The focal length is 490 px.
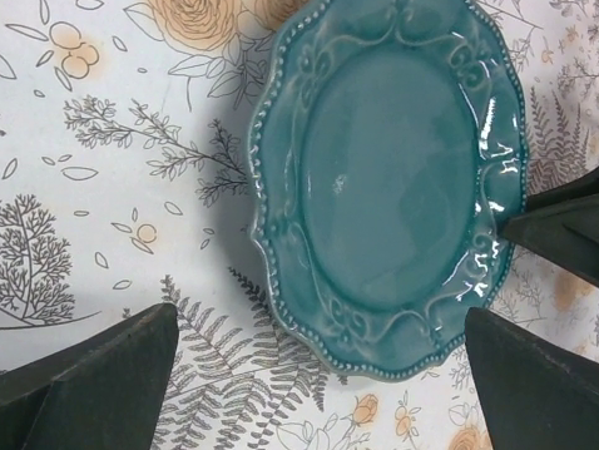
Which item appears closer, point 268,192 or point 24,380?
point 24,380

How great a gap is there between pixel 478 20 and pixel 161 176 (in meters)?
0.185

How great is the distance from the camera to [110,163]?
0.183 metres

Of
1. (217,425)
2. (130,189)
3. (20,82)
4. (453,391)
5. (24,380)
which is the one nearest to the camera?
(24,380)

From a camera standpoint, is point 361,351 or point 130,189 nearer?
point 130,189

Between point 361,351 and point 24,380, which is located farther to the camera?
point 361,351

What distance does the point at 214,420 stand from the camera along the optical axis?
8.50 inches

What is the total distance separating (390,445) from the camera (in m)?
0.288

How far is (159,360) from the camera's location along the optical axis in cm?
13.7

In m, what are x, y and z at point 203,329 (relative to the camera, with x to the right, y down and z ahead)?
(-0.041, 0.044, 0.210)

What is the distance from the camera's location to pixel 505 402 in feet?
0.369

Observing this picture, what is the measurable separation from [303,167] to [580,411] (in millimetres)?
159

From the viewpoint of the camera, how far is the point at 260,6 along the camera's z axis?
21.4cm

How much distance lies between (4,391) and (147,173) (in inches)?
4.66

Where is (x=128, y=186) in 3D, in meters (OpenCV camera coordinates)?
(-0.063, -0.014, 0.187)

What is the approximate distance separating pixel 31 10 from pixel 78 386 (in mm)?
131

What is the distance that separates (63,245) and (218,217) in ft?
0.198

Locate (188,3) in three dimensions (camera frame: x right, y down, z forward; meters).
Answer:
(-0.042, -0.085, 0.196)

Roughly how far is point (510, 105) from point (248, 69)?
16.6 centimetres

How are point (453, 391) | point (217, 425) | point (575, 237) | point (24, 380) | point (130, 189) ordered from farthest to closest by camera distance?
point (453, 391)
point (575, 237)
point (217, 425)
point (130, 189)
point (24, 380)

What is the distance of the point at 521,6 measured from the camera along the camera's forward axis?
326 mm

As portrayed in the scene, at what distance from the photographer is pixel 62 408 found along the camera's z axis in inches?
3.41

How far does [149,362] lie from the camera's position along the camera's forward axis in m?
0.129
